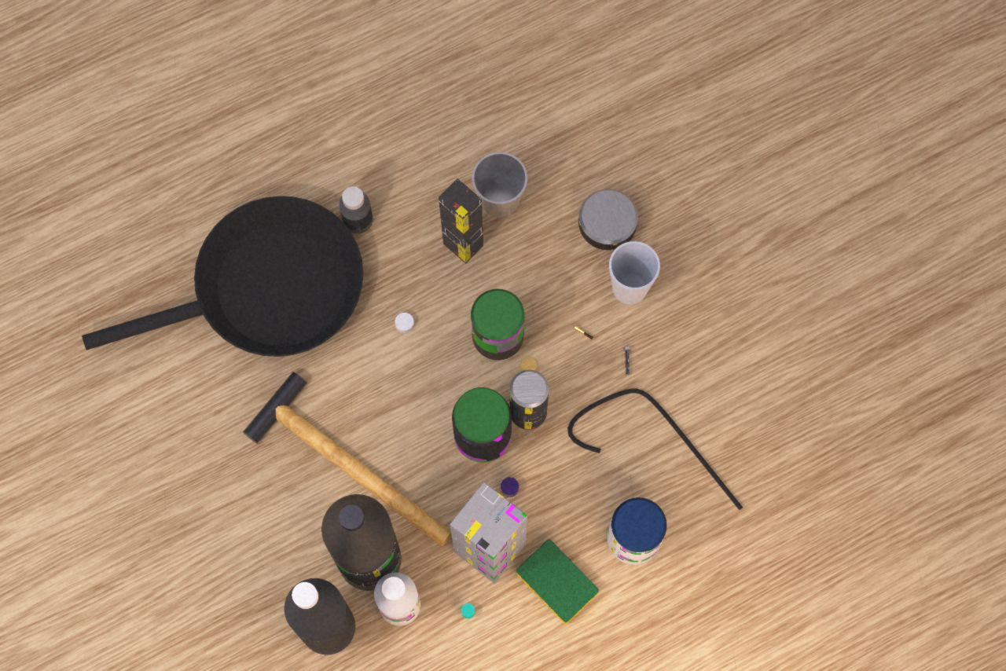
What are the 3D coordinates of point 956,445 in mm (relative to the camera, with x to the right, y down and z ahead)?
(636, 154, 2591)

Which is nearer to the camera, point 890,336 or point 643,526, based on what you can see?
point 643,526

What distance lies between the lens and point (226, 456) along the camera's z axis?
2589mm

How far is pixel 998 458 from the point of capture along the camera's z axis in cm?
258.6

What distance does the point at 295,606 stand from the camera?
2302mm

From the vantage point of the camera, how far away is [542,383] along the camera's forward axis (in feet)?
8.134

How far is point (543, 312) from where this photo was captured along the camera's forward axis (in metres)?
2.648

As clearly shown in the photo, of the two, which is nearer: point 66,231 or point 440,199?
point 440,199

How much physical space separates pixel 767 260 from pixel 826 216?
0.365ft

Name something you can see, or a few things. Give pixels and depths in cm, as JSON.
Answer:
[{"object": "can", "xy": [497, 324], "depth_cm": 252.8}, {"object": "cup", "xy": [633, 271], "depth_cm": 265.4}]

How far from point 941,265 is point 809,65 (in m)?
0.359

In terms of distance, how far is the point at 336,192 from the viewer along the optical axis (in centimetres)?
270.0

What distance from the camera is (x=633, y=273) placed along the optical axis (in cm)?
265.9

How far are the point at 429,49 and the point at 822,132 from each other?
0.597 meters

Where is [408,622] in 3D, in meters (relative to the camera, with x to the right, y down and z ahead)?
(-0.129, 0.391, 2.513)

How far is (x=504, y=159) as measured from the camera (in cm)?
263.3

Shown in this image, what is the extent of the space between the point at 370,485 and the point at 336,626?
0.891 feet
